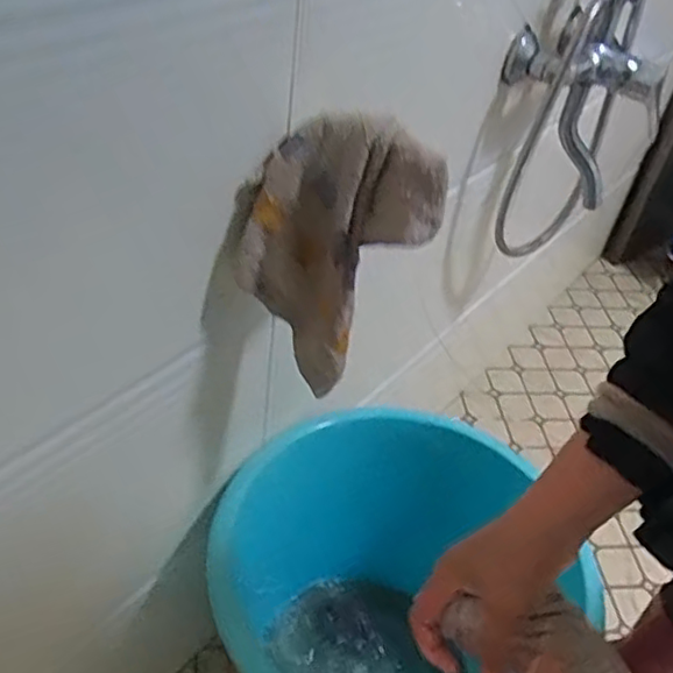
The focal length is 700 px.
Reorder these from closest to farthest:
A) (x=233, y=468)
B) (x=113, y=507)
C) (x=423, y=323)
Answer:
(x=113, y=507)
(x=233, y=468)
(x=423, y=323)

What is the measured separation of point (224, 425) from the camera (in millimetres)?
705

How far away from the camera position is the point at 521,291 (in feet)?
5.222

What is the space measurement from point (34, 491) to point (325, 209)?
305 mm

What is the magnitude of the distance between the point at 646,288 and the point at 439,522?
3.206ft

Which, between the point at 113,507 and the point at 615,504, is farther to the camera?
the point at 113,507

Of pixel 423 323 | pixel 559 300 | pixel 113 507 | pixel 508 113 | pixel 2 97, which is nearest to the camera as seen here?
pixel 2 97

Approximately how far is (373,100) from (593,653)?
18.21 inches

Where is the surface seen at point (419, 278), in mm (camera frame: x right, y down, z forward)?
(110, -76, 928)

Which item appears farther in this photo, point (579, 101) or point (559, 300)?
point (559, 300)

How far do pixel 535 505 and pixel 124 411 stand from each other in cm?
31.8

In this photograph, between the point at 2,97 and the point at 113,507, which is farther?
the point at 113,507

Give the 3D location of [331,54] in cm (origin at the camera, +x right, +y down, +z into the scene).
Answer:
(-0.4, -21.1, 52.3)

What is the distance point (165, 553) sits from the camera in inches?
29.05

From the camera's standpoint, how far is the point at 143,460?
0.618 metres

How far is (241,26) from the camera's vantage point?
0.450 m

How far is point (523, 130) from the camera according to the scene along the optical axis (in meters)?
0.898

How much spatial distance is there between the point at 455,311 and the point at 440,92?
466 mm

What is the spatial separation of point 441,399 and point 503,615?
1130 millimetres

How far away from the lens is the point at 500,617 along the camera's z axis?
45.6cm

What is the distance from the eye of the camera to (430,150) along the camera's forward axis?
477 mm

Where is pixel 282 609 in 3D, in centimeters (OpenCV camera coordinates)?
(-7.5, 37.6, 96.3)

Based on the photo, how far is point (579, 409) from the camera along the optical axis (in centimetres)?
137.1
